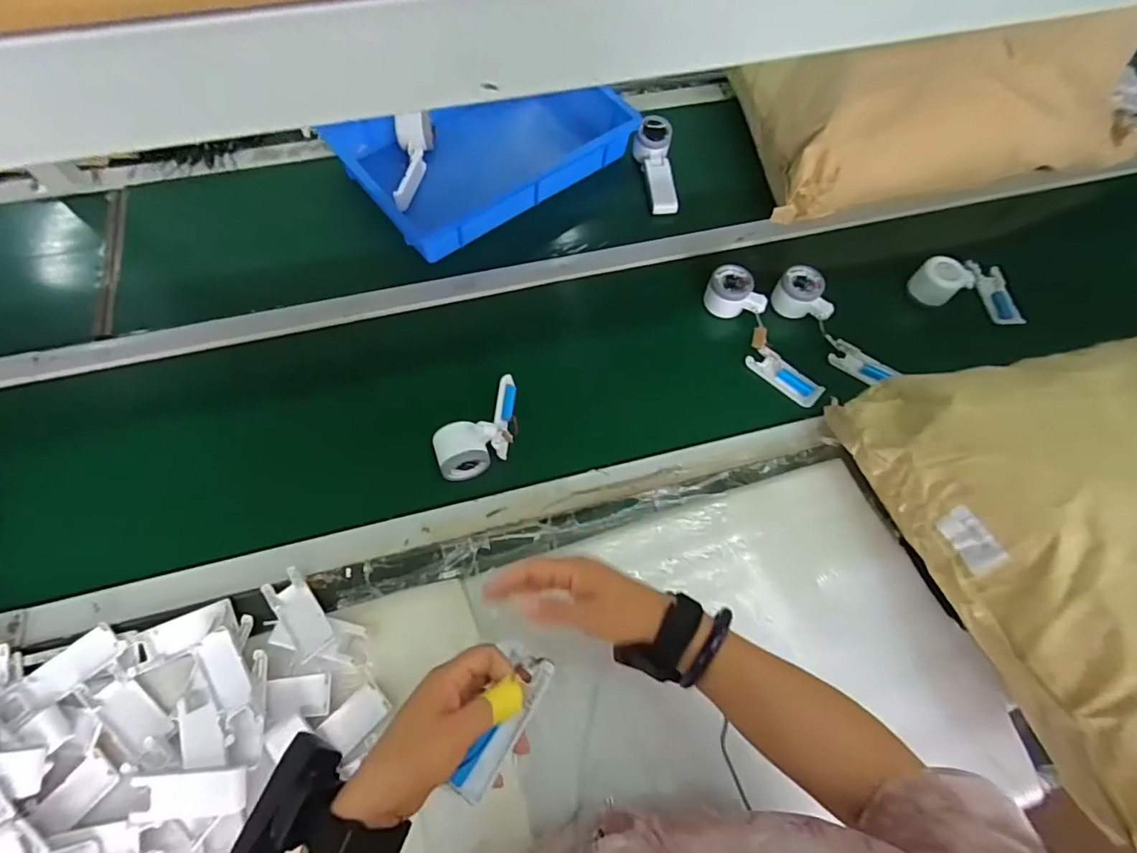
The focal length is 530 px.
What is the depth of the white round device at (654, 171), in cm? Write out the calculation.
Opposite edges: (650, 115), (659, 215)
True span ~ 16.6 cm
Span in the image = sqrt((659 - 650)**2 + (215 - 115)**2) = 100 px
Distance from the camera = focal length * true span / span in the image = 530 * 16.6 / 100 = 88.0 cm
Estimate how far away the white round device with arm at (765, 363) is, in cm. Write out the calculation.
Opposite edges: (716, 268), (806, 408)
True span ~ 23.0 cm
Span in the image = sqrt((806 - 716)**2 + (408 - 268)**2) = 166 px
Distance from the camera = focal length * true span / span in the image = 530 * 23.0 / 166 = 73.4 cm
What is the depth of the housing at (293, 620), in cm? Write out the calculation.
Opposite edges: (265, 584), (310, 658)
True span ~ 9.3 cm
Span in the image = sqrt((310 - 265)**2 + (658 - 584)**2) = 87 px
Distance from the camera = focal length * true span / span in the image = 530 * 9.3 / 87 = 56.7 cm
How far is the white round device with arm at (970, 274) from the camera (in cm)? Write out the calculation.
Opposite edges: (906, 286), (1024, 317)
True span ~ 18.1 cm
Span in the image = sqrt((1024 - 906)**2 + (317 - 286)**2) = 122 px
Distance from the camera = focal length * true span / span in the image = 530 * 18.1 / 122 = 78.6 cm
